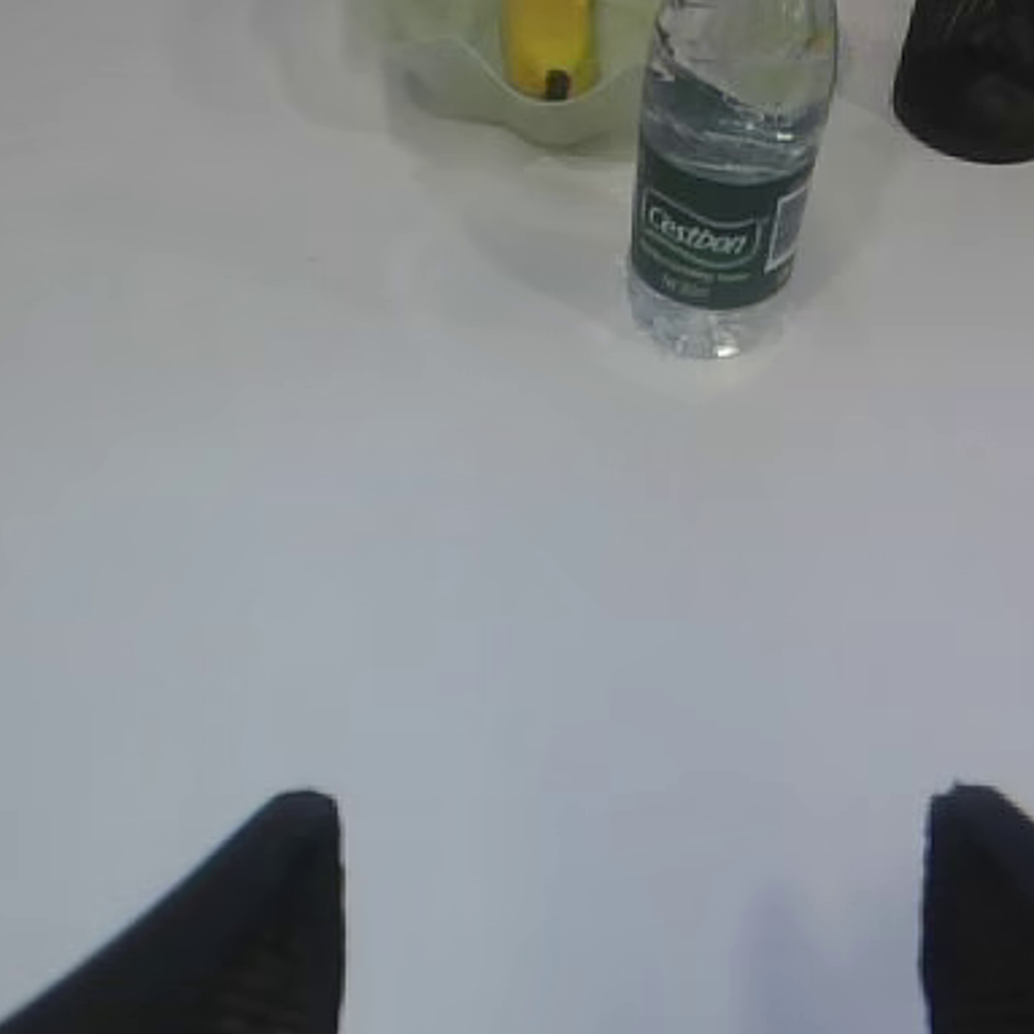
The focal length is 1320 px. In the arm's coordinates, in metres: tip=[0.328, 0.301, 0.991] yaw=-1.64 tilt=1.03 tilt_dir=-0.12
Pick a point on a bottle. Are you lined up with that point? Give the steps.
Bottle: pixel (730, 163)
Where the gripper would land, going straight down: below the picture
Gap right in the picture ≈ 0.043 m
Gap up in the picture ≈ 0.300 m
Picture right, in the arm's axes = (cos(yaw), sin(yaw)) = (cos(-1.64), sin(-1.64)) = (-0.069, -0.998)
Picture up, in the arm's axes = (-sin(yaw), cos(yaw)) = (0.998, -0.069)
Move = gap right × picture right + gap up × picture up = 0.043 × (-0.069, -0.998) + 0.300 × (0.998, -0.069) = (0.296, -0.064) m
Target = tip + move = (0.328, 0.301) + (0.296, -0.064) = (0.624, 0.237) m
Length of the move = √(0.296² + (-0.064)²) = 0.303 m
Lined up (within 0.02 m)? 0.303 ≥ 0.02, so no
